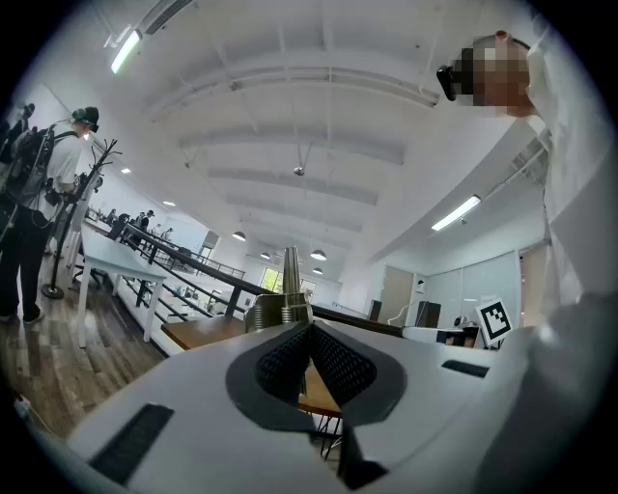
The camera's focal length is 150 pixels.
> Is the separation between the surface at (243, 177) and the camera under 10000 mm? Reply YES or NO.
YES
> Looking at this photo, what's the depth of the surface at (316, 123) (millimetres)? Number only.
2188
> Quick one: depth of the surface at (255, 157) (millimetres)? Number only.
3444
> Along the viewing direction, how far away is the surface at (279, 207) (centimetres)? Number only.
526.1
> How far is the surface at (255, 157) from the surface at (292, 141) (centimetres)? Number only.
142.7
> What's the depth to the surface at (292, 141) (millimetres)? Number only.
2566
